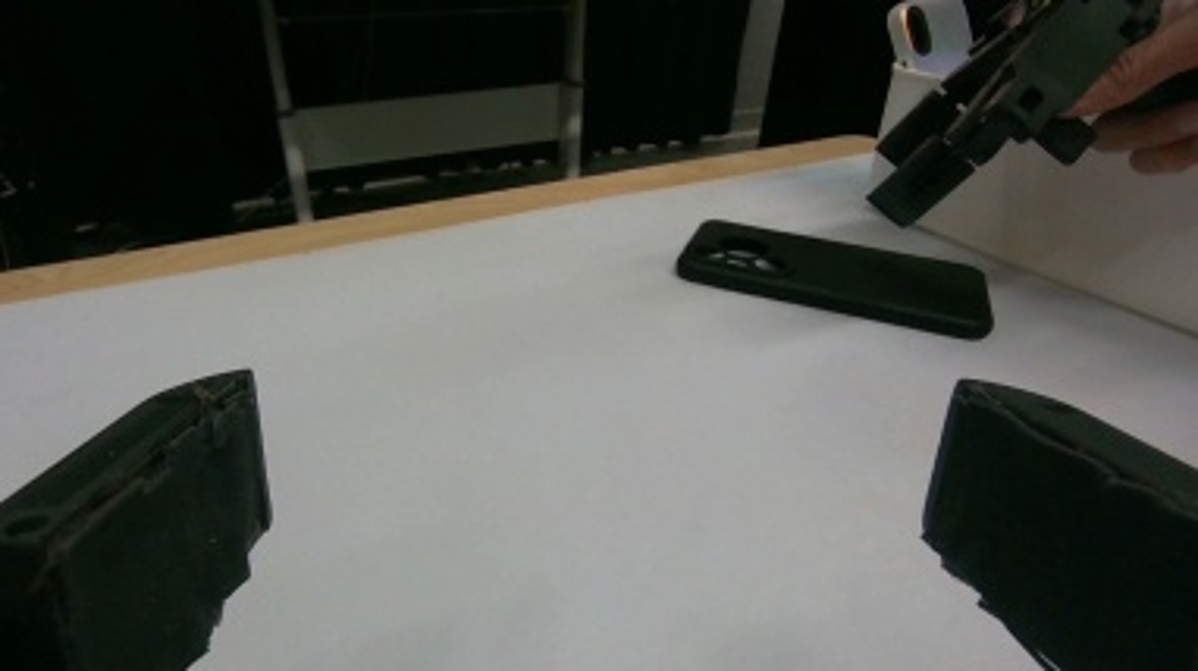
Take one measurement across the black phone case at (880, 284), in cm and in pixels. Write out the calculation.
Real size ≈ 16.1 cm
Endpoints: (687, 246), (989, 306)
Size in the image = √((989 − 687)² + (306 − 246)²) = 308 px
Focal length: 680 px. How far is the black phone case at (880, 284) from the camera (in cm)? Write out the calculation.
Depth = focal length × real size ÷ size in the image = 680 × 16.1 ÷ 308 = 35.5 cm
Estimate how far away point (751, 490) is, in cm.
25.3
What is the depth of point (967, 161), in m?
0.29
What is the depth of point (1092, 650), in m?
0.07
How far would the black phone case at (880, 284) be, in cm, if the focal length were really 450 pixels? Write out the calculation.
Depth = focal length × real size ÷ size in the image = 450 × 16.1 ÷ 308 = 23.5 cm
